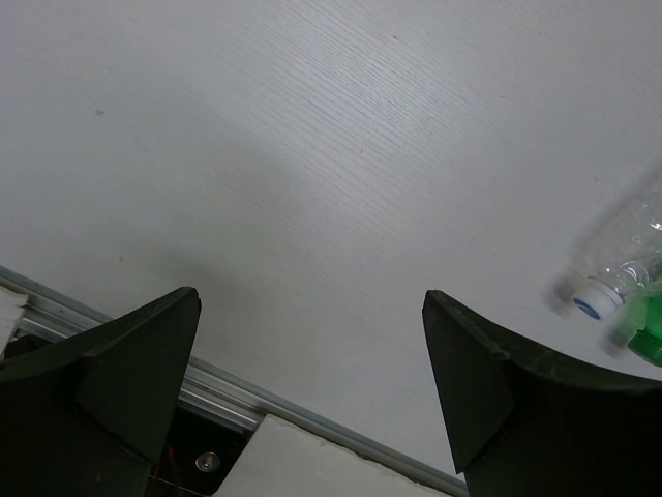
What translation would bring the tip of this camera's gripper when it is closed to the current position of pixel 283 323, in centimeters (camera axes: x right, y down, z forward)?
(-2.7, 4.2, 18.5)

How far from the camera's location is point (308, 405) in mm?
356

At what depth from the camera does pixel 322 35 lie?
287 millimetres

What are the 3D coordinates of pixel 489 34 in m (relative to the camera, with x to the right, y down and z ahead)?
(0.126, -0.165, 0.304)

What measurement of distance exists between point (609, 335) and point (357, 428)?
259 mm

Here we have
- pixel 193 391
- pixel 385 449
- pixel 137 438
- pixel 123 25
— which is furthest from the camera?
pixel 385 449

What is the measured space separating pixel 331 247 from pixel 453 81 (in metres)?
0.158

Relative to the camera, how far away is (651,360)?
35.4cm

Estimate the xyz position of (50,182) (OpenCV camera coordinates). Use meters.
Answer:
(-0.193, -0.049, 0.284)

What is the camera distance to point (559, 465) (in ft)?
0.215

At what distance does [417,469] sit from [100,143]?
39.4cm

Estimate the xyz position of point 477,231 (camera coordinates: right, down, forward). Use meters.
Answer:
(0.130, -0.018, 0.341)

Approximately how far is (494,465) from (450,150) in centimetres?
27.3

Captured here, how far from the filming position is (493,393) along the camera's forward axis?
0.088m

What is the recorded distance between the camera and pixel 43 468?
0.072 meters

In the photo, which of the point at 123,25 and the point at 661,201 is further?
the point at 661,201

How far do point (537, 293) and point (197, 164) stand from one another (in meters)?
0.310

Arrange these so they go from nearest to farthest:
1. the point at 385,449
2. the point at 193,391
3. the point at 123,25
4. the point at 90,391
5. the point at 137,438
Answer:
1. the point at 90,391
2. the point at 137,438
3. the point at 123,25
4. the point at 193,391
5. the point at 385,449

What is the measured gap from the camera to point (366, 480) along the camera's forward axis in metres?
0.377

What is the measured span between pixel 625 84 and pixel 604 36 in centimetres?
4.3

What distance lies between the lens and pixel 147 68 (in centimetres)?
27.6

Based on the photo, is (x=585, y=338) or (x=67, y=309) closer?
(x=67, y=309)

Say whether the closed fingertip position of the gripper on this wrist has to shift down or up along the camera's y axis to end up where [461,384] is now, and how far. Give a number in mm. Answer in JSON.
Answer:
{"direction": "down", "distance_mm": 19}

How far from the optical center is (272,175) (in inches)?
12.01

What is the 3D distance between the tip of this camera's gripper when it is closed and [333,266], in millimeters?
180

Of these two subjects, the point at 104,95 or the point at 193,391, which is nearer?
the point at 104,95

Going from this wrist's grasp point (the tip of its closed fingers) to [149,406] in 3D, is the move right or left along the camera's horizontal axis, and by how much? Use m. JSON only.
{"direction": "left", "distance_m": 0.042}
